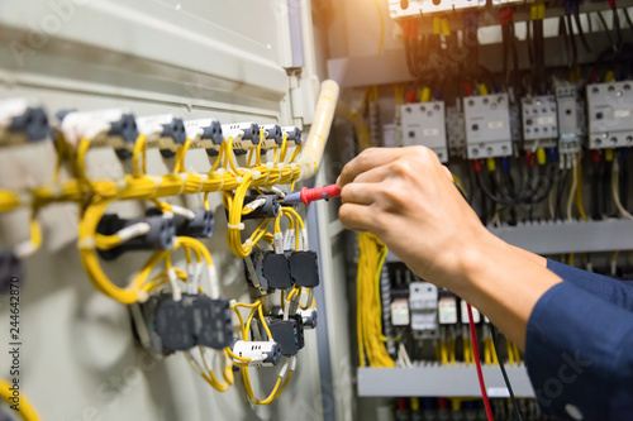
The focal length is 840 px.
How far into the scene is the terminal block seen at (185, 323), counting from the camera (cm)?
72.6 cm
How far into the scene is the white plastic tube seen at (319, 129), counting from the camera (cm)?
104.7 cm
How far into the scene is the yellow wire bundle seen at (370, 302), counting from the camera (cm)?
133.4 cm
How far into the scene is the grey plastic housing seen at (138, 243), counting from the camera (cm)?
70.9 cm
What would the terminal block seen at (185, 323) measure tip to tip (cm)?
8.2 cm
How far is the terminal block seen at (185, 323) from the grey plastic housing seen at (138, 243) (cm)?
8.1 cm
